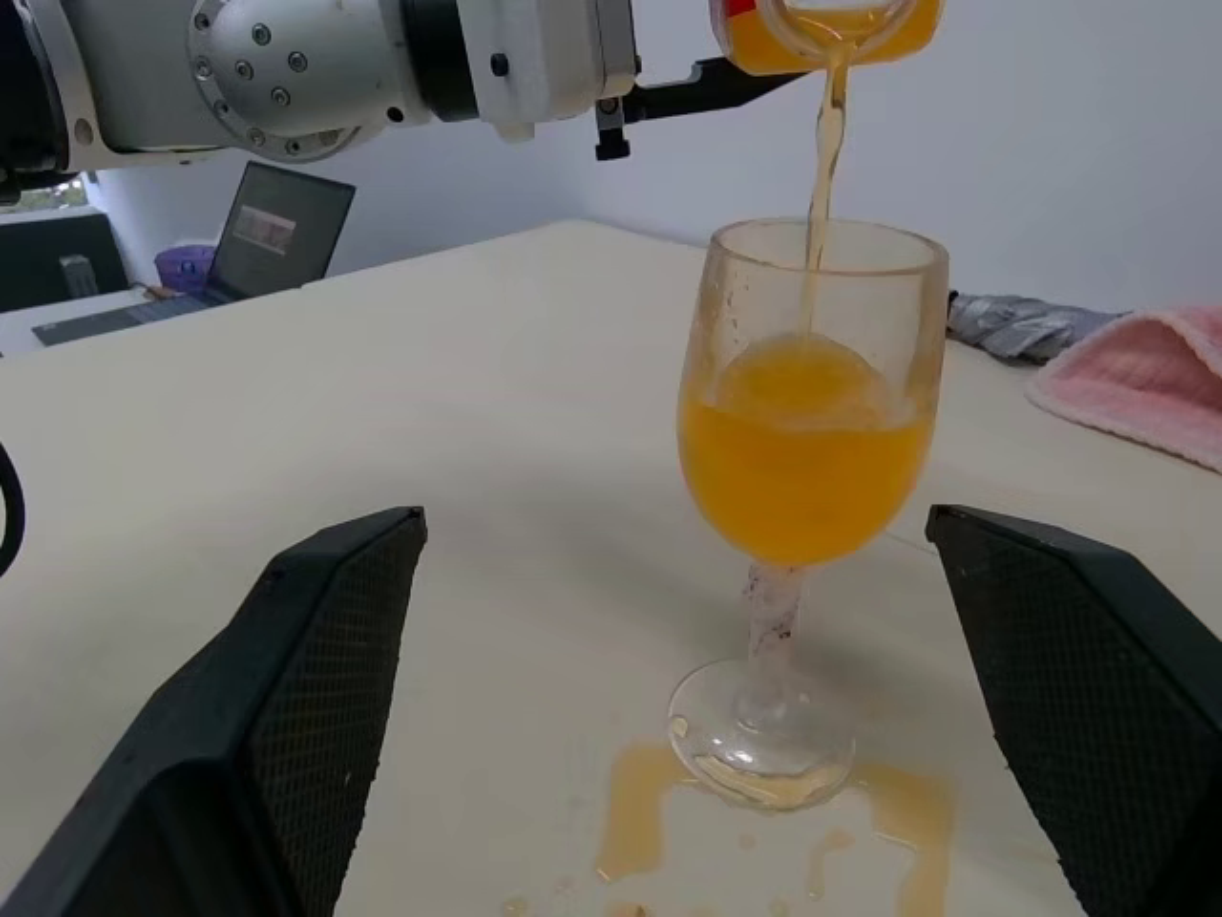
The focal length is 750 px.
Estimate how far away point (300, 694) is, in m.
0.07
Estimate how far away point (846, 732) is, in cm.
27.1
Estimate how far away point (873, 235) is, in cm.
19.9
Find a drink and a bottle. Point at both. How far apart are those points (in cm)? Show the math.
Drink: pixel (799, 449), depth ≈ 19.0 cm
Bottle: pixel (888, 33), depth ≈ 19.4 cm
Difference in the image plane ≈ 11.2 cm
Depth difference = 19.4 - 19.0 = 0.4 cm
Straight-line distance = sqrt(difference in the image plane^2 + depth difference^2) = sqrt(11.2^2 + 0.4^2) = 11.2 cm
